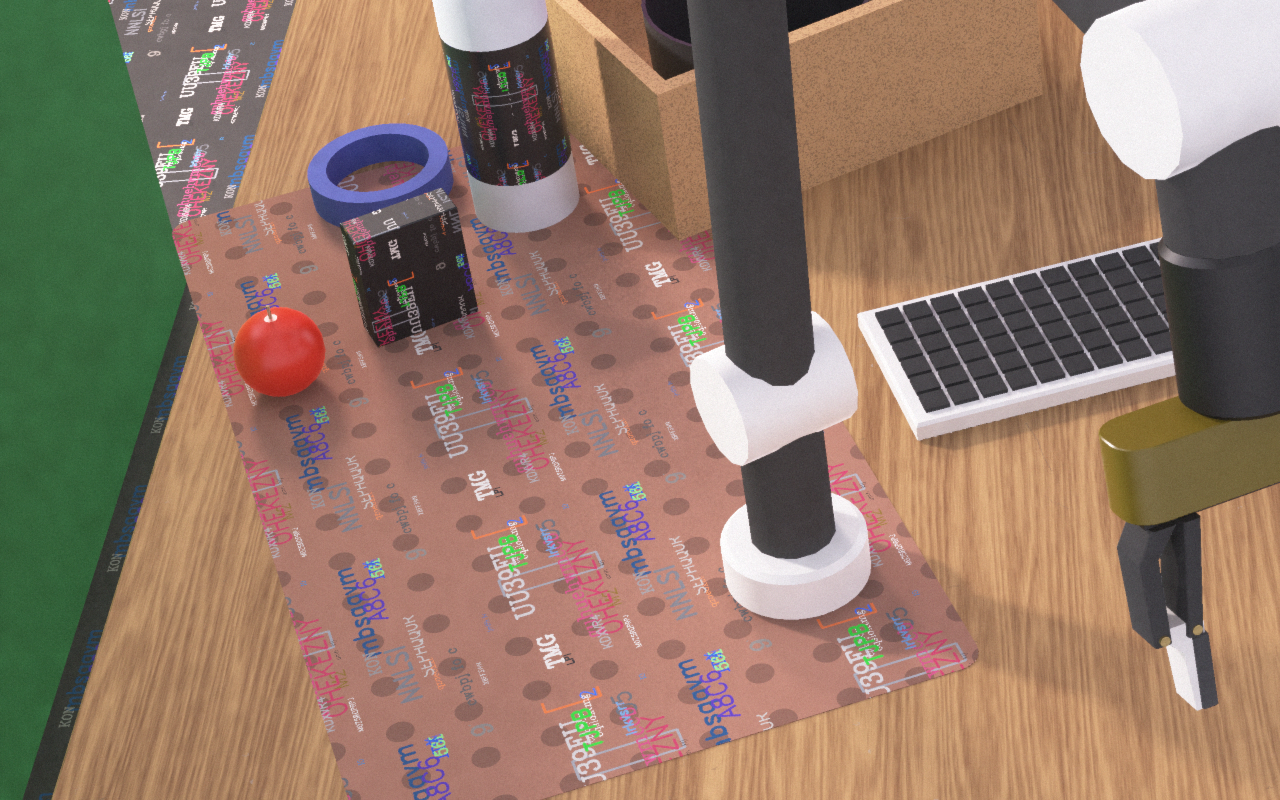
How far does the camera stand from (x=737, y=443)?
1.666m

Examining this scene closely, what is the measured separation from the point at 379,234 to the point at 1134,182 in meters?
0.523

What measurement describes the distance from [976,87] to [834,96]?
120 millimetres

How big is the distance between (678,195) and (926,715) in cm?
51.5

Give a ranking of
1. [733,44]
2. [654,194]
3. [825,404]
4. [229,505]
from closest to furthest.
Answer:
[733,44]
[825,404]
[229,505]
[654,194]

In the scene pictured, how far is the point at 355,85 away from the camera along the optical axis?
2.293 metres

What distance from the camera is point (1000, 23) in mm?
2099

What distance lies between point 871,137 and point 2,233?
2.973 feet

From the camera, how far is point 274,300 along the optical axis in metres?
2.074

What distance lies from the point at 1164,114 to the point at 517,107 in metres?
0.968

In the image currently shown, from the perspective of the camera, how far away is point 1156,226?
6.572 ft

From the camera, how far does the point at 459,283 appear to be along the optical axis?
2011mm

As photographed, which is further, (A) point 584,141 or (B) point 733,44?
(A) point 584,141

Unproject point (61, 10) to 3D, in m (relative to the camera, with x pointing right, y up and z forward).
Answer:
(-0.554, 0.373, 2.835)

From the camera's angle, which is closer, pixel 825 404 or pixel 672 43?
pixel 825 404

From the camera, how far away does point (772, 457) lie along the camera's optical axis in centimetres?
168.4

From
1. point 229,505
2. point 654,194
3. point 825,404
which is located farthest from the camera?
point 654,194

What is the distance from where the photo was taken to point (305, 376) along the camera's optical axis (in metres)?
1.959

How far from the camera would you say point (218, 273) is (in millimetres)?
2110

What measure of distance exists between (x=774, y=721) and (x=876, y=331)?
1.147ft

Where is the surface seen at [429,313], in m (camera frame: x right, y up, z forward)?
(-0.143, 0.059, 2.014)

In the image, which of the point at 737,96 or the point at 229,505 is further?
the point at 229,505

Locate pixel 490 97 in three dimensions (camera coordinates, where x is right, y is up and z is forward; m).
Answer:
(-0.103, 0.208, 2.032)
